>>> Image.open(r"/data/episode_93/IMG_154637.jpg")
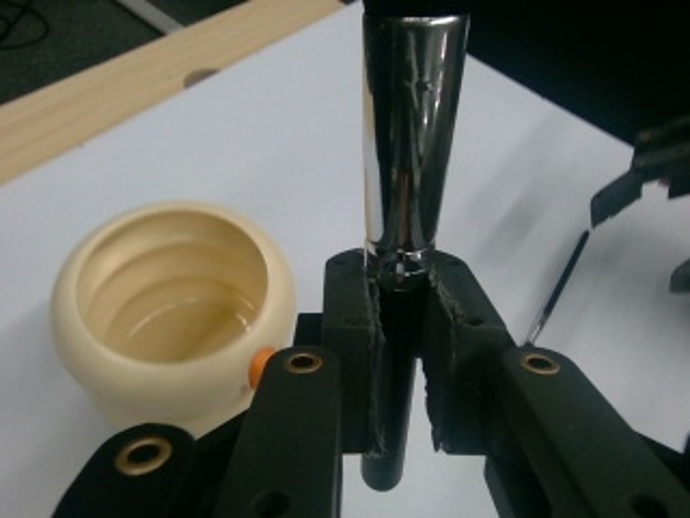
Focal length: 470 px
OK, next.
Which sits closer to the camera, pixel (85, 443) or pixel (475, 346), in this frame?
pixel (475, 346)
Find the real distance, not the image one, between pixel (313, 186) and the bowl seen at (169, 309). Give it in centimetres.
15.7
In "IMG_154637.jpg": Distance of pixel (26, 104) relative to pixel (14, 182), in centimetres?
11.3
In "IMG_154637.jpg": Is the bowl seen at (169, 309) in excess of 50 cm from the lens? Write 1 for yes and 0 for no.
0
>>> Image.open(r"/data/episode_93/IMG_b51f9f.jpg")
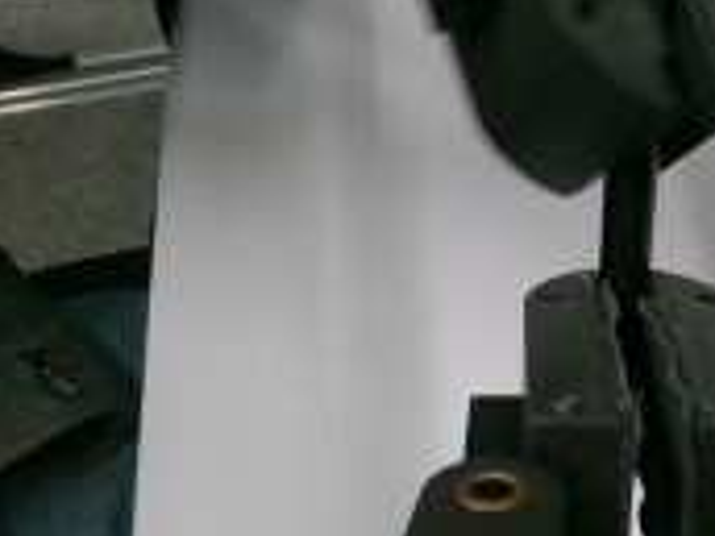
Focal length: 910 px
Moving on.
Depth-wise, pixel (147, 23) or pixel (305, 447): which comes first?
pixel (305, 447)
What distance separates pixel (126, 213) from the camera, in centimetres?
109.1
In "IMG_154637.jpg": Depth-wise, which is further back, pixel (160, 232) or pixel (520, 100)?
pixel (520, 100)
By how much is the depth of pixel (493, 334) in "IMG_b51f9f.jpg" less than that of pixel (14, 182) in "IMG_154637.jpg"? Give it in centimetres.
10.8
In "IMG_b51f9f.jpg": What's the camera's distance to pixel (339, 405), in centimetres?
22.3
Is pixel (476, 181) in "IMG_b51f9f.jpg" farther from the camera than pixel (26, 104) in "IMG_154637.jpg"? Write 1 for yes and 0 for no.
0
